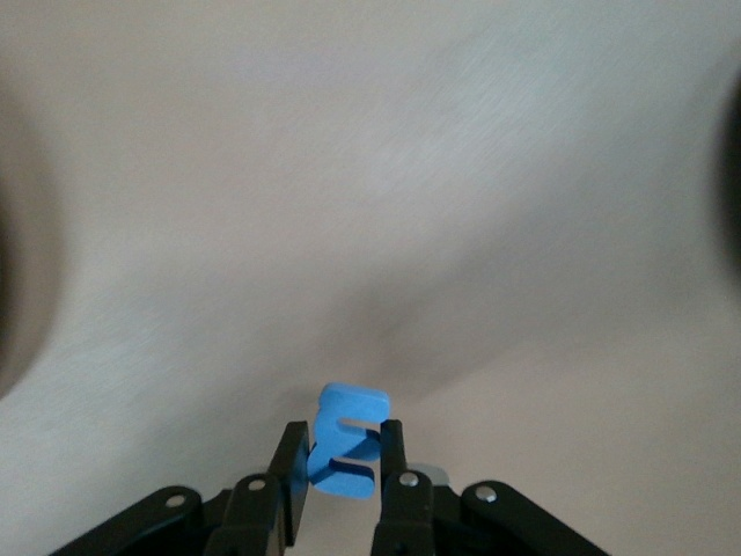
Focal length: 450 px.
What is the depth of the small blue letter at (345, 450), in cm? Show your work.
Actual span: about 3.8 cm
Edge pixels: (337, 495), (358, 386)
Span in pixels = sqrt((358 - 337)^2 + (495 - 386)^2) = 111 px
Depth = focal length * actual span / span in pixels = 450 * 3.8 / 111 = 15.4 cm
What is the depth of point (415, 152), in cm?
19.2
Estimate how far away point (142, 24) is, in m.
0.181
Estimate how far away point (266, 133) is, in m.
0.188
